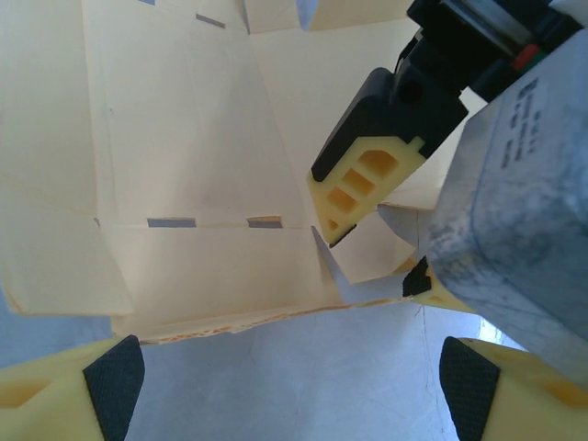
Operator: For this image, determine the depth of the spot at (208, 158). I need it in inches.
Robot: 7.4 in
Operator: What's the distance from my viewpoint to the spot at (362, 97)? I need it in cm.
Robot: 10.1 cm
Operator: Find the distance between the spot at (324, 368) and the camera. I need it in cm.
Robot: 16.1 cm
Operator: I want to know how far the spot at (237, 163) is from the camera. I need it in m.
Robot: 0.193 m
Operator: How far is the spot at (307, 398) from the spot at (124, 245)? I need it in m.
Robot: 0.104 m
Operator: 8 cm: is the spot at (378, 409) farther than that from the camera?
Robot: yes
